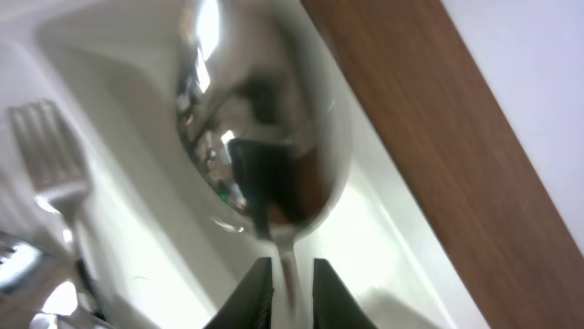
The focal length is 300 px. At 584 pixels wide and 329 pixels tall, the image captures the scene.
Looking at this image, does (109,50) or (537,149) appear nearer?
(109,50)

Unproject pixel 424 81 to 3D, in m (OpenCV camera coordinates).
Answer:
(0.113, -0.068, 0.246)

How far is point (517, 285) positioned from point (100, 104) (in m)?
0.344

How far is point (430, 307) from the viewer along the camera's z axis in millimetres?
180

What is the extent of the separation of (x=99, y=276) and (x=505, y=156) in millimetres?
327

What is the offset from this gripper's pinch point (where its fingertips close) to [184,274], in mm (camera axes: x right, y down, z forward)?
(-60, 29, 75)

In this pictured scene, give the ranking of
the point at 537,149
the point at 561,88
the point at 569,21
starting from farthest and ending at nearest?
the point at 537,149, the point at 561,88, the point at 569,21

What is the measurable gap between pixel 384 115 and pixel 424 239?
98mm

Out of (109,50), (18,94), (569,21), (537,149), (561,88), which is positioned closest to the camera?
(18,94)

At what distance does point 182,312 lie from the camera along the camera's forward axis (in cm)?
16.8

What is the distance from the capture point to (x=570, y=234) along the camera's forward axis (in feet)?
0.933

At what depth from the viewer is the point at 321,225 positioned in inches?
7.94

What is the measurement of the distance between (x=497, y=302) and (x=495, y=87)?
18.7 cm

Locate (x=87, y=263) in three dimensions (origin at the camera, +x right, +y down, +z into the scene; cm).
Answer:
(-10.8, 5.4, 15.7)

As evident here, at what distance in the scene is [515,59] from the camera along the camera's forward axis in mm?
243

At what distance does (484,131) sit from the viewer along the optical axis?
266 millimetres

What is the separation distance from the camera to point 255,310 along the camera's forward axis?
0.208 ft

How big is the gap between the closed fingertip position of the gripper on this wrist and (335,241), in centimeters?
11.4

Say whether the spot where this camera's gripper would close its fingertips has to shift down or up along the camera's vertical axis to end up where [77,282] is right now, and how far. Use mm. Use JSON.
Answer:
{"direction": "down", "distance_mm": 28}

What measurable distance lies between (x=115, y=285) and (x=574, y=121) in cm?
34.5

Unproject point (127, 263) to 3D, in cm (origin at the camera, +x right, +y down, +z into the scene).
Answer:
(-9.0, 5.5, 16.3)

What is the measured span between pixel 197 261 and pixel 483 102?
27.4cm

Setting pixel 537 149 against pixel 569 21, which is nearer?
pixel 569 21

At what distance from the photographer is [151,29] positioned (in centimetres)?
18.1

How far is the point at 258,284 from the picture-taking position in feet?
0.239

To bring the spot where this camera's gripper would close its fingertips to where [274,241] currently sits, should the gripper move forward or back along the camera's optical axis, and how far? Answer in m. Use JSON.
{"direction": "forward", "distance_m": 0.095}
